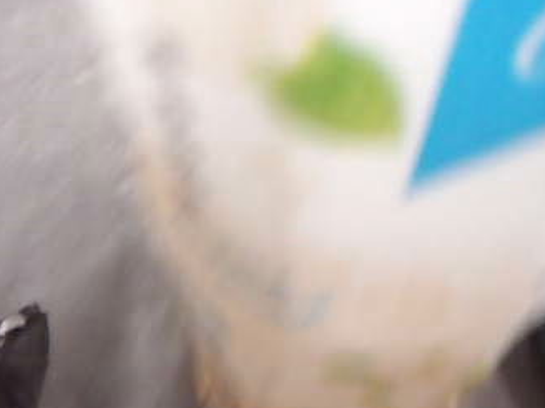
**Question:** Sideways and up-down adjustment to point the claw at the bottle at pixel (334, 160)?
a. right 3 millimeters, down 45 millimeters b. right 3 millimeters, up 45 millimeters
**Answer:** b

